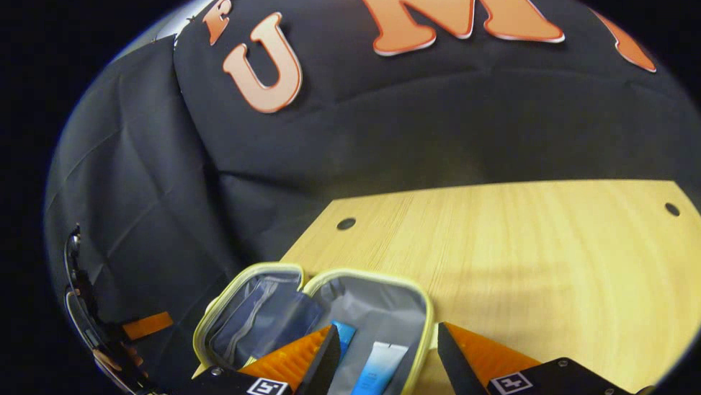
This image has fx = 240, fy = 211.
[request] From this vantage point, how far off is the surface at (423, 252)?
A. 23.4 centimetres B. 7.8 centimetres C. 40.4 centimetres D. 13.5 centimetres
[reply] C
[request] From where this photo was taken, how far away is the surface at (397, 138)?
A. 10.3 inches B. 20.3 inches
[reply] B
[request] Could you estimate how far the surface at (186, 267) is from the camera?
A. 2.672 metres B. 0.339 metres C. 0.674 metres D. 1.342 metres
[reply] C
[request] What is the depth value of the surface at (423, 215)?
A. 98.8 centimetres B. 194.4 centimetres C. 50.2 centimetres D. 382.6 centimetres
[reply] C
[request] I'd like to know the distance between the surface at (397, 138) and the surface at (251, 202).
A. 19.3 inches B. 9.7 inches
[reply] A
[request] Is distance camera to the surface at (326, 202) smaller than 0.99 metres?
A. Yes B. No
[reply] A
